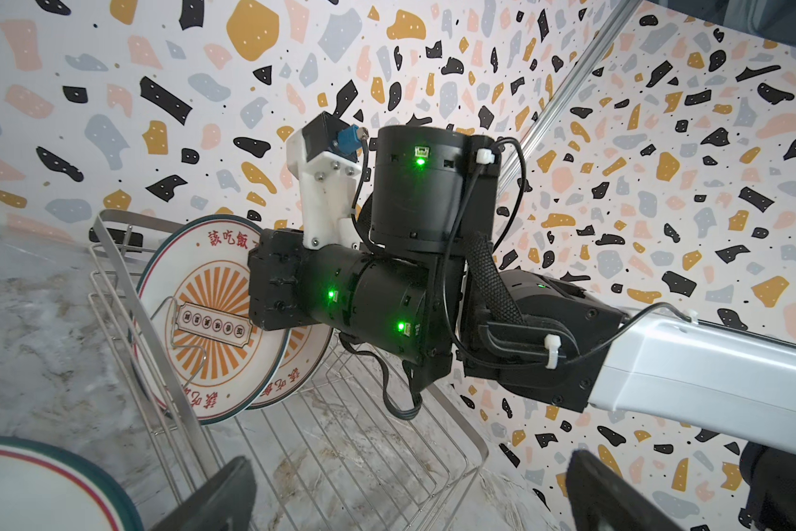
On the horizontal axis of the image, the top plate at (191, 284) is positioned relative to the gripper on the left.
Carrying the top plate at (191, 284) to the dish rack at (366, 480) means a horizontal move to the right in the frame.
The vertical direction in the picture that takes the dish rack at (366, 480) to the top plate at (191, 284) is up.
